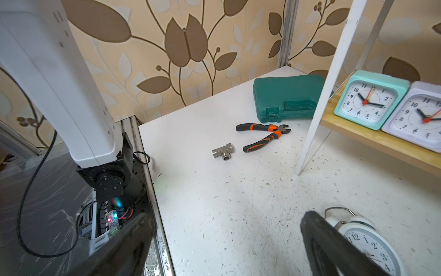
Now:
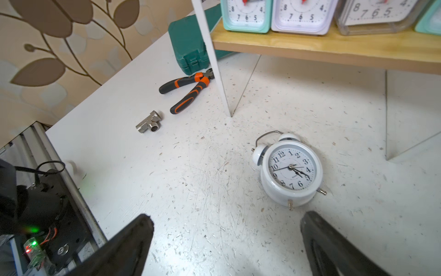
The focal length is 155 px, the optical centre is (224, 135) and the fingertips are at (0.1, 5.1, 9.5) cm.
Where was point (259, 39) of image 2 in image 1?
[365, 132]
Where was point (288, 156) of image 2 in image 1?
[363, 242]
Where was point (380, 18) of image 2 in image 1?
out of view
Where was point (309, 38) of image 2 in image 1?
[420, 149]
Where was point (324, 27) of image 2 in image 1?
[439, 147]
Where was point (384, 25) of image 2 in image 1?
out of view
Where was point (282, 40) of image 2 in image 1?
[389, 140]
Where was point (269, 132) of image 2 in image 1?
[338, 207]
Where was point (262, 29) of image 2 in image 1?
[372, 126]
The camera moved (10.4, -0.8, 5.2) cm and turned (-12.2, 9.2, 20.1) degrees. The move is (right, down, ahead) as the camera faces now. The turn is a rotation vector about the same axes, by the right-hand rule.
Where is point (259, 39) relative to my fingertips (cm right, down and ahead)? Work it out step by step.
Match in image 1: (365, 132)
Lens distortion: small
Without the rotation = (365, 132) rotated by (12.2, -9.2, -20.1) degrees = (318, 60)
Parallax in x = 318 - 259 = 59 px
Pixels from centre = 318 - 224 = 94 px
Depth = (focal length * move right - pixels from centre * move ahead) / parallax = (155 * 10.4 - 94 * 5.2) / 59 = (1612 - 488.8) / 59 = 1123.2 / 59 = 19.0 cm
Right of the camera: about 4.4 cm
Down from the camera: about -10.9 cm
From the fingertips = (right, down, depth) - fingertips = (4.4, -10.9, 19.0) - (0.1, 5.1, 9.5) = (4.3, -16.0, 9.5) cm
Would the fingertips close on that exact spot? no
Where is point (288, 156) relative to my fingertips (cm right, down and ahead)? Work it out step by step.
Match in image 1: (363, 242)
Lens distortion: small
Without the rotation = (363, 242) rotated by (12.2, -9.2, -20.1) degrees = (332, 152)
Parallax in x = 332 - 288 = 44 px
Pixels from centre = 332 - 224 = 108 px
Depth = (focal length * move right - pixels from centre * move ahead) / parallax = (155 * 10.4 - 108 * 5.2) / 44 = (1612 - 561.6) / 44 = 1050.4 / 44 = 23.9 cm
Right of the camera: about 9.9 cm
Down from the camera: about 3.0 cm
From the fingertips = (right, down, depth) - fingertips = (9.9, 3.0, 23.9) - (0.1, 5.1, 9.5) = (9.8, -2.1, 14.4) cm
Would the fingertips close on that exact spot? no
